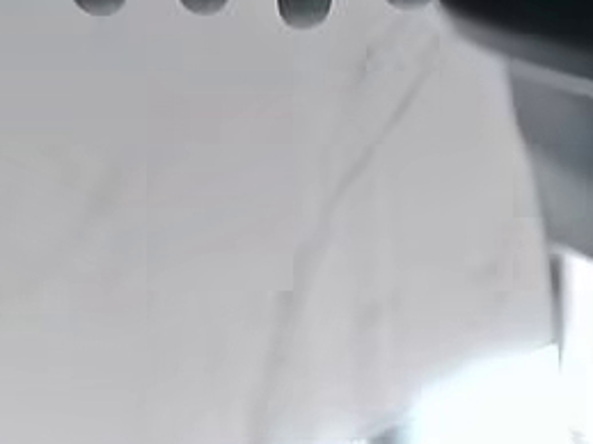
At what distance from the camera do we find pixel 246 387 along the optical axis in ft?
3.54

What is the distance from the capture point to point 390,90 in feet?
3.85

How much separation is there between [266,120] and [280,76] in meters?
0.07

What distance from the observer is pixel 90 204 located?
2.932ft

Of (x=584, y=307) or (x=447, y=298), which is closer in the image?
(x=584, y=307)

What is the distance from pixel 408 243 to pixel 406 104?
0.24 m

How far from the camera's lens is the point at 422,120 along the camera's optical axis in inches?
48.22

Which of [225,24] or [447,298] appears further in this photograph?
[447,298]

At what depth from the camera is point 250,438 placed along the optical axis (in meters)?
1.10

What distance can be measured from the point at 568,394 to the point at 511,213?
1.39m

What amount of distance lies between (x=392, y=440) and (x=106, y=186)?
700 millimetres

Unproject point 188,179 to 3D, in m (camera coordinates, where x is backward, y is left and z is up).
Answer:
(-0.971, 0.149, 0.059)

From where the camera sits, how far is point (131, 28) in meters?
0.89

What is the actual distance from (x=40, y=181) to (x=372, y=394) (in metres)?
0.67

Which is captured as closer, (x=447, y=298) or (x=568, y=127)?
(x=568, y=127)

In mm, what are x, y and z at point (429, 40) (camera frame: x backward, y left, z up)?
(-1211, -227, 316)

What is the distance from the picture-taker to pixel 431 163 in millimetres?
1256

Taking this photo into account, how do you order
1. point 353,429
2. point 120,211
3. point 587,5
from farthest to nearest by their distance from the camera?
point 353,429, point 120,211, point 587,5

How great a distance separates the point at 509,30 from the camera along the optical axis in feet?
0.19

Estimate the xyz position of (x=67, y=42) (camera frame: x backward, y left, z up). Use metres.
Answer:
(-0.848, 0.278, 0.217)

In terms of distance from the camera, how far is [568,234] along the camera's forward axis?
0.220ft

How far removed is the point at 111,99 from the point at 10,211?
17.9cm

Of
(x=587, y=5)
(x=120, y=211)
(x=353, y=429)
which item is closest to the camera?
(x=587, y=5)
